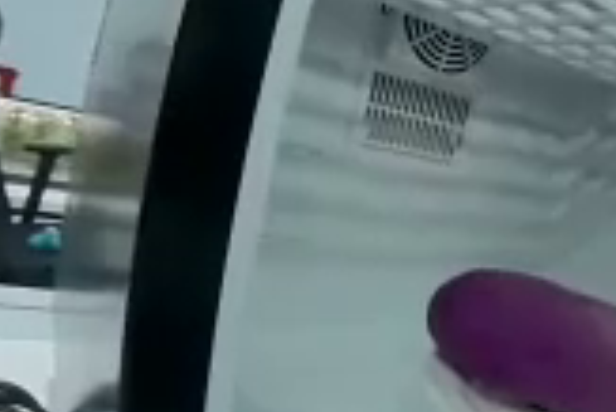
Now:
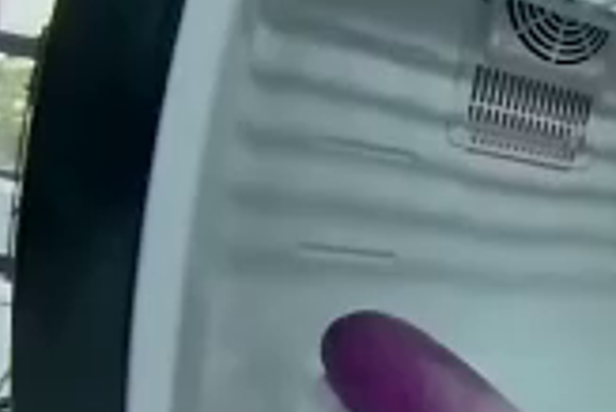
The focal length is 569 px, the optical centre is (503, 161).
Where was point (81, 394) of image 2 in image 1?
[178, 363]
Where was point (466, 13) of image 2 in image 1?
[369, 27]
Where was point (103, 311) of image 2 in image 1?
[199, 300]
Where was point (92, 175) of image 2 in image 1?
[196, 204]
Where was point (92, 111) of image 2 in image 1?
[197, 158]
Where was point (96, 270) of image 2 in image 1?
[196, 271]
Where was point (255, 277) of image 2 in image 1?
hidden
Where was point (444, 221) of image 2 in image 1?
[342, 209]
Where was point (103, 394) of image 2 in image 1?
[194, 361]
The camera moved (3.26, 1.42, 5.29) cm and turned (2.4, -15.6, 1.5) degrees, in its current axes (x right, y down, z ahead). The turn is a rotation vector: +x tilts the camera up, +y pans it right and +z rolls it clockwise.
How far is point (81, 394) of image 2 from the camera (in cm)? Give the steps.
In image 1: (178, 363)
Lens distortion: too large to triangulate
Depth: about 8.2 cm
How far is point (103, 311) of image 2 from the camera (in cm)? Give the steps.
In image 1: (199, 300)
Lens distortion: too large to triangulate
Depth: about 8.4 cm
